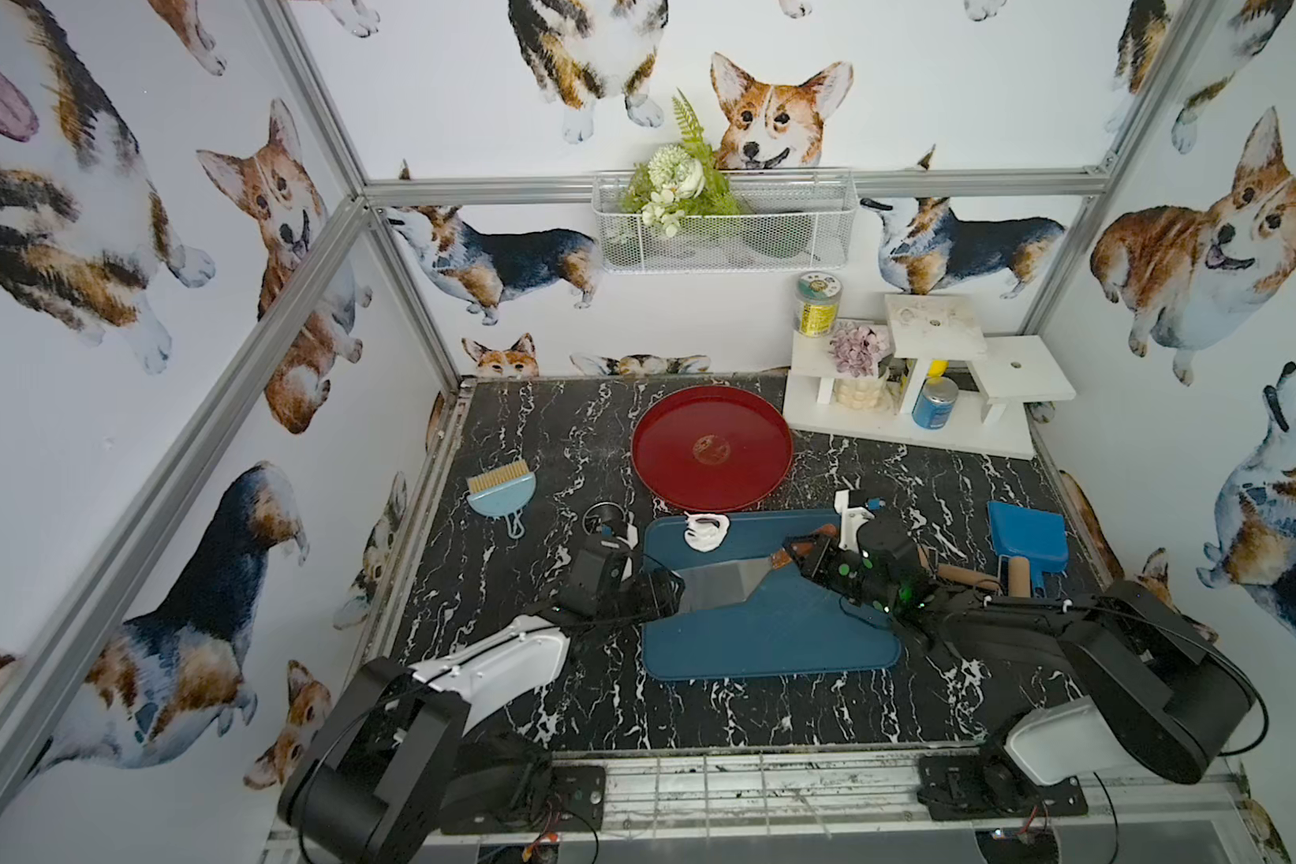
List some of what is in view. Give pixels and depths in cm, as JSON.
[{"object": "blue rectangular tray", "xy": [788, 626], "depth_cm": 89.5}, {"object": "wooden dough roller", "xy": [1019, 566], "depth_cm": 93.6}, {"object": "metal scraper wooden handle", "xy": [704, 588], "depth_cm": 88.8}, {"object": "white dough piece", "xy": [704, 532], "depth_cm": 98.8}, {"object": "blue bottle yellow cap", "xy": [935, 402], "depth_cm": 107.9}, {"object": "artificial green white plant", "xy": [677, 180], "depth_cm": 80.1}]
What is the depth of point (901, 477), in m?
1.08
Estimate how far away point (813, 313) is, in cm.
104.7
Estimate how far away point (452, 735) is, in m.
0.44
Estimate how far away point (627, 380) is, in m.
1.25
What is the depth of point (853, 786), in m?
0.77
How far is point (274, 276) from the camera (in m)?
0.76
